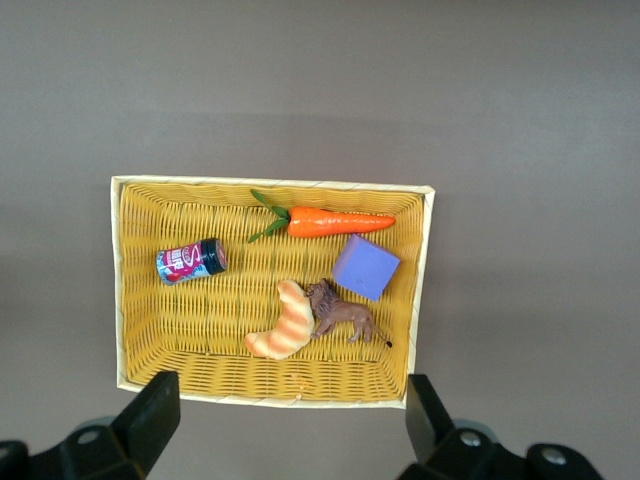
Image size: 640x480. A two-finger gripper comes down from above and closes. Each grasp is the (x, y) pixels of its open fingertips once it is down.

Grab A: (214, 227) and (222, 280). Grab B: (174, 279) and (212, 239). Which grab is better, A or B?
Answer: A

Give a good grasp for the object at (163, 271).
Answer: [[187, 235], [201, 282]]

